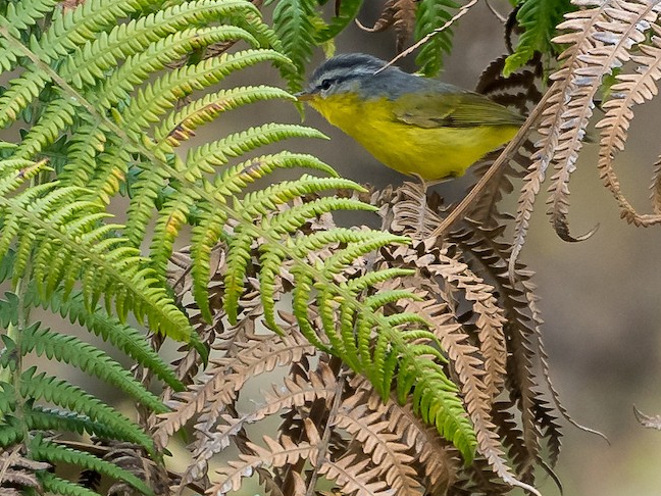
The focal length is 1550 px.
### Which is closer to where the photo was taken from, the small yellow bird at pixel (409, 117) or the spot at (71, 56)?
the spot at (71, 56)

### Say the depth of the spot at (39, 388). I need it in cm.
32.4 cm

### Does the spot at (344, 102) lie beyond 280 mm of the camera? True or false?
true

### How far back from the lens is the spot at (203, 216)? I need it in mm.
316 mm

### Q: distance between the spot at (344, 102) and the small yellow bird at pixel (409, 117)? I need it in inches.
1.0 in

